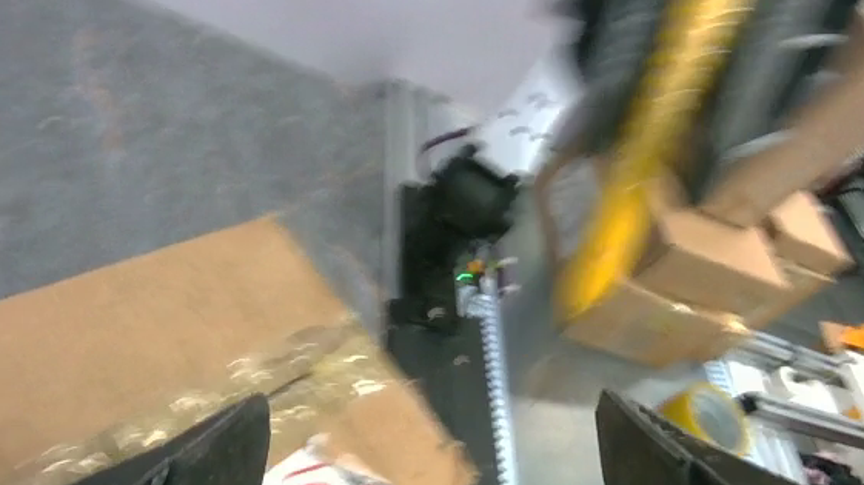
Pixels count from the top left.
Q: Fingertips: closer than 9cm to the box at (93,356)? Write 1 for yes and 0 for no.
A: 0
